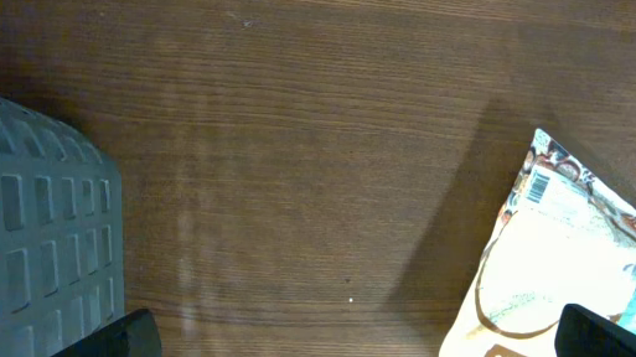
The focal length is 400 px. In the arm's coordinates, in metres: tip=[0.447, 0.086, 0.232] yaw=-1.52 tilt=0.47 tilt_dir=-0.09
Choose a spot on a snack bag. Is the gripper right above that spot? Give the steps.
Snack bag: at (573, 241)
Going straight down, the gripper lands at: (340, 229)
Offset right in the picture ≈ 0.183 m
Offset up in the picture ≈ -0.006 m
Picture right, in the arm's axes = (cos(yaw), sin(yaw)) = (cos(-1.52), sin(-1.52)) = (0.051, -0.999)
Picture up, in the arm's axes = (-sin(yaw), cos(yaw)) = (0.999, 0.051)
Move = offset right * picture right + offset up * picture up = 0.183 * (0.051, -0.999) + (-0.006) * (0.999, 0.051) = (0.003, -0.183) m
Target = tip + move = (0.447, 0.086) + (0.003, -0.183) = (0.450, -0.097) m
Length of the move = sqrt(0.003^2 + (-0.183)^2) = 0.183 m
Lined up (within 0.02 m)? 0.183 >= 0.02, so no
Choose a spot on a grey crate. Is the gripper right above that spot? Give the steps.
Grey crate: at (44, 296)
Going straight down, the gripper lands at: (340, 229)
Offset right in the picture ≈ -0.157 m
Offset up in the picture ≈ -0.024 m
Picture right, in the arm's axes = (cos(yaw), sin(yaw)) = (cos(-1.52), sin(-1.52)) = (0.051, -0.999)
Picture up, in the arm's axes = (-sin(yaw), cos(yaw)) = (0.999, 0.051)
Move = offset right * picture right + offset up * picture up = -0.157 * (0.051, -0.999) + (-0.024) * (0.999, 0.051) = (-0.032, 0.156) m
Target = tip + move = (0.447, 0.086) + (-0.032, 0.156) = (0.415, 0.242) m
Length of the move = sqrt((-0.032)^2 + 0.156^2) = 0.159 m
Lined up (within 0.02 m)? 0.159 >= 0.02, so no
